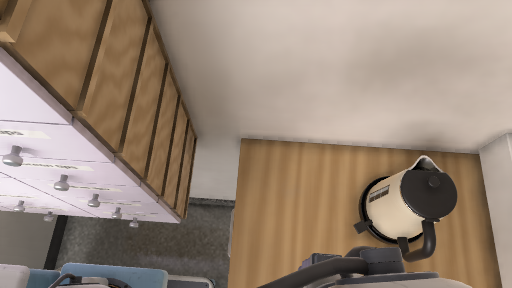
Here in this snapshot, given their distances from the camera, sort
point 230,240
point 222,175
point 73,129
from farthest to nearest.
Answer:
point 222,175
point 230,240
point 73,129

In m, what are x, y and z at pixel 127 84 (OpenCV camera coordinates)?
(-0.182, -0.084, 0.510)

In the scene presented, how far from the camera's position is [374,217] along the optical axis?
0.890 m

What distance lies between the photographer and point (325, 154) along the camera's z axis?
101.7 cm

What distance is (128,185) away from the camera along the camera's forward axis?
60.7 centimetres

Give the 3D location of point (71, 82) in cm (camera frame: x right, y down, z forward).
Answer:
(-18.6, -6.2, 36.2)

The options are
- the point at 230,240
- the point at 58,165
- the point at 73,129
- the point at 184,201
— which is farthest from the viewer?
the point at 230,240

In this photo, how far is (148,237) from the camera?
1.802 meters

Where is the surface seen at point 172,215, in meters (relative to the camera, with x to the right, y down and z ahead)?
(-0.200, 0.172, 0.863)

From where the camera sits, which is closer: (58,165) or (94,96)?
(94,96)

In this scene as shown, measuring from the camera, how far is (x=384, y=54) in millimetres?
635

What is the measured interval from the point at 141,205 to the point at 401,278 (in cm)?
71.2

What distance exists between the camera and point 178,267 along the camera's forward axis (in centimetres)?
175.1

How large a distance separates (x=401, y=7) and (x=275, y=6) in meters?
0.186

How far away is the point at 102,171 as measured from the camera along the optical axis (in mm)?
538

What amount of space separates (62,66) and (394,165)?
886 mm

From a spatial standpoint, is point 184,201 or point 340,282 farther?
point 184,201

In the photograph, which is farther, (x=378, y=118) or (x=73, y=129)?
(x=378, y=118)

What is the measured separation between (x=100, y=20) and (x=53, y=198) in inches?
19.52

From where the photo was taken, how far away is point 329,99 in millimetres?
796

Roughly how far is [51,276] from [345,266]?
0.601m

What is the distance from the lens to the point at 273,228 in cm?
93.9

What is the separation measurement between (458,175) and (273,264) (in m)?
0.569
